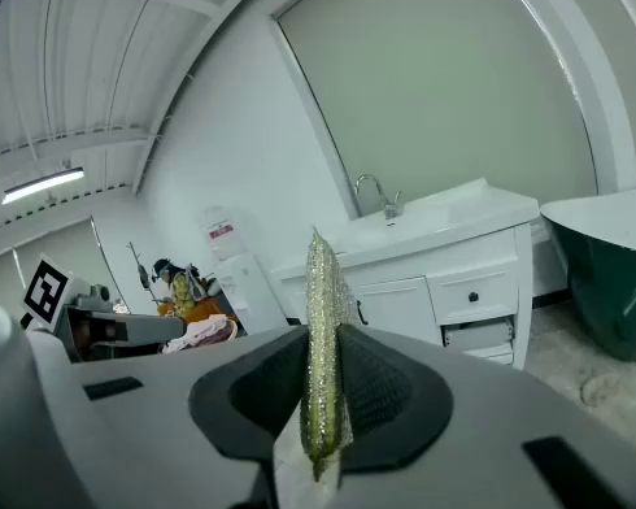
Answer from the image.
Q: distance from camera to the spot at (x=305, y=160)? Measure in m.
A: 1.186 meters
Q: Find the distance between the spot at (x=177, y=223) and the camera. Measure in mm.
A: 2553 millimeters
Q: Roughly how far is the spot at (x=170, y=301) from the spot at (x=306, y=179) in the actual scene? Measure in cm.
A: 201.7 centimeters
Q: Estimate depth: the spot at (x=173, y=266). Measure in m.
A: 1.954 meters
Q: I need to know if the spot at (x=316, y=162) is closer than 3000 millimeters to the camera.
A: Yep
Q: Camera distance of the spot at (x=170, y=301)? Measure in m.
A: 1.927 meters
